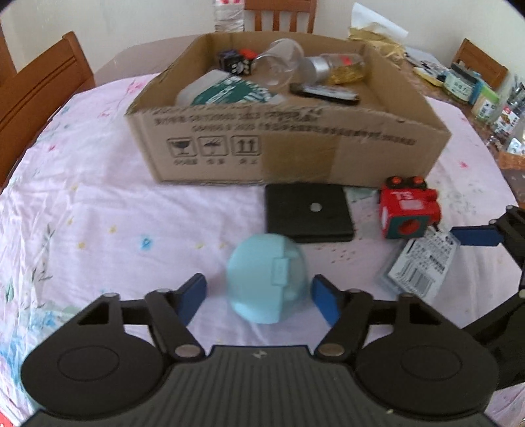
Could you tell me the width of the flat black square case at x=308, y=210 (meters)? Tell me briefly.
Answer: Around 0.067 meters, I'd say.
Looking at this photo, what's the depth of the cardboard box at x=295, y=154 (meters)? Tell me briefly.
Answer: About 0.175 meters from the camera.
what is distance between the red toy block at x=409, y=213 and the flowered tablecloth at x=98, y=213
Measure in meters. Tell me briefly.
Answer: 0.255 meters
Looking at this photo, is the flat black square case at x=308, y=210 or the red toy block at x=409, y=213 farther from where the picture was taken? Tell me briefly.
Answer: The flat black square case, I'd say.
